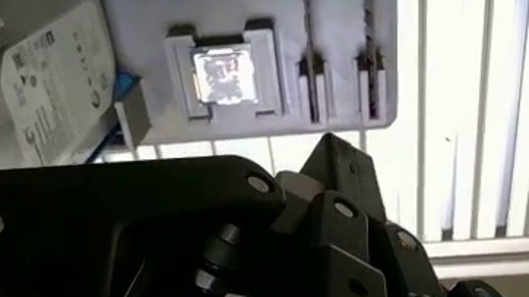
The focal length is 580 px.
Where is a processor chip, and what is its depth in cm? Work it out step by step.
Position in the image: (225, 78)
Edges: (195, 79), (253, 72)
Size in the image = √((253 − 195)² + (79 − 72)²) = 58 px
True size ≈ 3.6 cm
Distance = focal length × true size ÷ size in the image = 580 × 3.6 ÷ 58 = 36.0 cm
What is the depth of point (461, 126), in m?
0.385
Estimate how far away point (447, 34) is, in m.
0.354
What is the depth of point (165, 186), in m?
0.098
